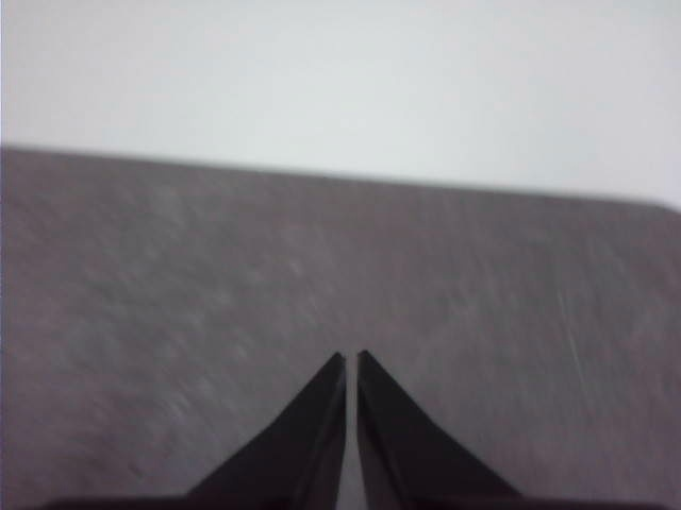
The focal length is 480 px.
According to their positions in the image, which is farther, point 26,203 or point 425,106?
point 425,106

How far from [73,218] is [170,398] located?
321 mm

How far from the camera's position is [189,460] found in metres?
0.31

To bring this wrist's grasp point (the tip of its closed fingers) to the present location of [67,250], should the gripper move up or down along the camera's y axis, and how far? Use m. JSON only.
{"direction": "up", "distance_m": 0.033}

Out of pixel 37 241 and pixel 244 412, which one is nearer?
pixel 244 412

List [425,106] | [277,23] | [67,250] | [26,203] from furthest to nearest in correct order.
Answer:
[425,106] > [277,23] > [26,203] > [67,250]

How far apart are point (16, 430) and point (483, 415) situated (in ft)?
1.06

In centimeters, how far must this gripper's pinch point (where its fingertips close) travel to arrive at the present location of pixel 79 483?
25.7

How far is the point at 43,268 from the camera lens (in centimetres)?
47.3

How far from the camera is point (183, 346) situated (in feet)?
1.30

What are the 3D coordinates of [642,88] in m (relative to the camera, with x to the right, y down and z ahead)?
(0.412, -0.232, 0.677)

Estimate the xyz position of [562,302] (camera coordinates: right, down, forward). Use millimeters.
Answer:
(223, 51, 503)

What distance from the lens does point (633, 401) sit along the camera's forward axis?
39.0 centimetres

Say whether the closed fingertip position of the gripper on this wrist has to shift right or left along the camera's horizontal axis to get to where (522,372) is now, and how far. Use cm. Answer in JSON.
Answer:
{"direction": "right", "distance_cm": 14.6}

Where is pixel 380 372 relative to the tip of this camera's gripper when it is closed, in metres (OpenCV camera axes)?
(0.006, -0.003, -0.014)

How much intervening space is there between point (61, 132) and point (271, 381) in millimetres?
597

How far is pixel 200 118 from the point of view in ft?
2.37

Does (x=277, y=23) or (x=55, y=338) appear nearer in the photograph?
(x=55, y=338)

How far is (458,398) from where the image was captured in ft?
1.23

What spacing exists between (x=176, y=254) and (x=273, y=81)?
31.6 centimetres

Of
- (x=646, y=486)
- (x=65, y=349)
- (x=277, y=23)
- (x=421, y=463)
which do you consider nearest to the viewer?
(x=421, y=463)

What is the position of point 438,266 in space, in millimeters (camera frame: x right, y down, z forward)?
(101, 15, 541)

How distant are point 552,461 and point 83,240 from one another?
49.5 cm

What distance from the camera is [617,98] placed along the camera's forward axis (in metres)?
0.69

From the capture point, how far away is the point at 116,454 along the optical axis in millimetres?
309

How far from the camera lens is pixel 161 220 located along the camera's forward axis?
0.57m

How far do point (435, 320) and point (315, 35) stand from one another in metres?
0.43
